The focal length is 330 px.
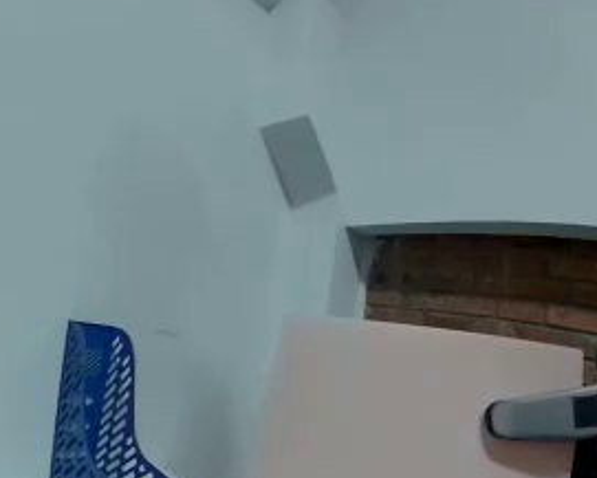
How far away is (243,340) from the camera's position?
80.7cm

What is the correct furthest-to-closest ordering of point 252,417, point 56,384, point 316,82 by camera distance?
point 316,82, point 252,417, point 56,384

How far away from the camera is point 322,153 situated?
0.905 m

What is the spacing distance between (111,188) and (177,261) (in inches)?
7.72

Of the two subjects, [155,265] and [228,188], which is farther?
[228,188]

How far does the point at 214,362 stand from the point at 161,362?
0.157 m

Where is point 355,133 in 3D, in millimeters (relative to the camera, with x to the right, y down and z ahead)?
(171, -303, 1059)

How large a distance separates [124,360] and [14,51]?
21.85 inches

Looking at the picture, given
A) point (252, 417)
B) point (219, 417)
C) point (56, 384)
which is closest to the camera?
point (56, 384)

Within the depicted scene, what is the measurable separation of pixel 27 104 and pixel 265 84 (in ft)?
2.250

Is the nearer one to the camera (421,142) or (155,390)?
(155,390)

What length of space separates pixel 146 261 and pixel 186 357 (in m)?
0.226

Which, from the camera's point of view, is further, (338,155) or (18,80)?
(338,155)

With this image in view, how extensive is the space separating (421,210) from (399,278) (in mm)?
202

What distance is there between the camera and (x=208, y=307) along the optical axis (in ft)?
2.328

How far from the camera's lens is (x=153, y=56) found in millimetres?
661

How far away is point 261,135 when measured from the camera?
94.3cm

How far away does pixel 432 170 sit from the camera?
0.945 meters

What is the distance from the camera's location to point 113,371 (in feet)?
1.467

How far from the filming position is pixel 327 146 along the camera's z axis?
1041 millimetres

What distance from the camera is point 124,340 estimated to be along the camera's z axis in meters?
0.463

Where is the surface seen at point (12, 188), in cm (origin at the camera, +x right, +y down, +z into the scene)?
(-40.1, -10.8, 38.4)

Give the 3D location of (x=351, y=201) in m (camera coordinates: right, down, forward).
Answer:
(0.143, -0.101, 0.997)
